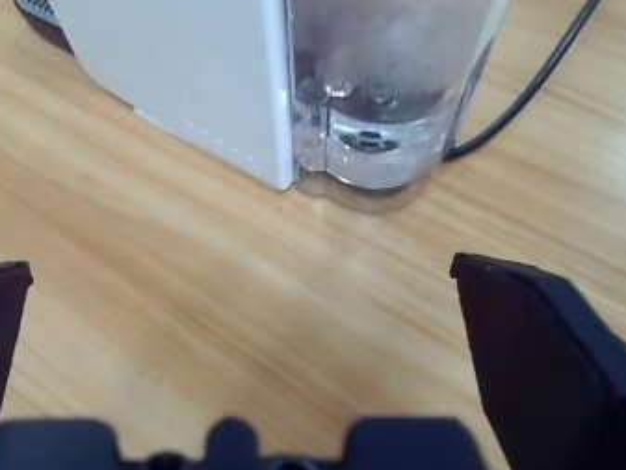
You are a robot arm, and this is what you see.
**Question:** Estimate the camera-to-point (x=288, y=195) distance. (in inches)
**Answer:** 13.1 inches.

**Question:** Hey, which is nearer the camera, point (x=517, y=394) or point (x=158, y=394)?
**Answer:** Point (x=517, y=394).

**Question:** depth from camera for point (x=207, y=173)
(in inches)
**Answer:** 13.4 inches.

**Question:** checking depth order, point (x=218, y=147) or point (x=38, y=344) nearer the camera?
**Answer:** Point (x=38, y=344).

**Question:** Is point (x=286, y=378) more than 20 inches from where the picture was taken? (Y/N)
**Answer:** N.

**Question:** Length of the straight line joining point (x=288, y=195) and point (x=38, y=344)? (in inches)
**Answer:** 6.6 inches.

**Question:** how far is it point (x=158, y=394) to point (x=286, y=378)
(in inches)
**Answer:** 2.6 inches.

